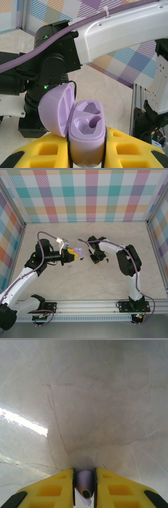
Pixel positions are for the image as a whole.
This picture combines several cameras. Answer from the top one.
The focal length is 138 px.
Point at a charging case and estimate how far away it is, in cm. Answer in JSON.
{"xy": [86, 136], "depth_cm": 6.6}
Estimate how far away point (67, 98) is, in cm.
8.8
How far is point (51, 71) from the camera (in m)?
0.198
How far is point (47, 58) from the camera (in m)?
0.182
